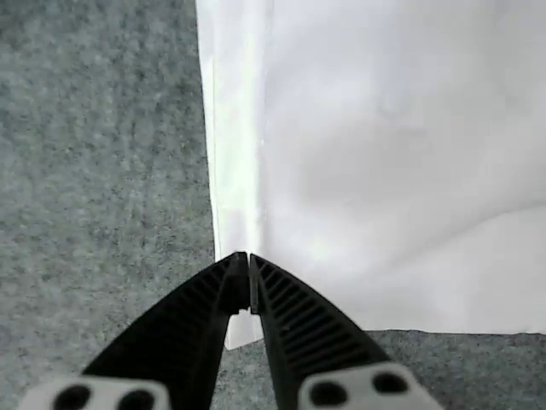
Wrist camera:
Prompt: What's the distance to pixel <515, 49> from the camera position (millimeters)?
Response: Roughly 142 mm from the viewpoint.

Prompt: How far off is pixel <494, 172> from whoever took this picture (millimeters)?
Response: It's roughly 158 mm from the lens.

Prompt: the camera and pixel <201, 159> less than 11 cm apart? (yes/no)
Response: No.

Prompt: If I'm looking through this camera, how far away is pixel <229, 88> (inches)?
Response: Approximately 5.8 in.

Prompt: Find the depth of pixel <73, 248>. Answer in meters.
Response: It's 0.173 m away.

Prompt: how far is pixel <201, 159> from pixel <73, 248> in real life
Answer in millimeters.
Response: 72 mm or so.

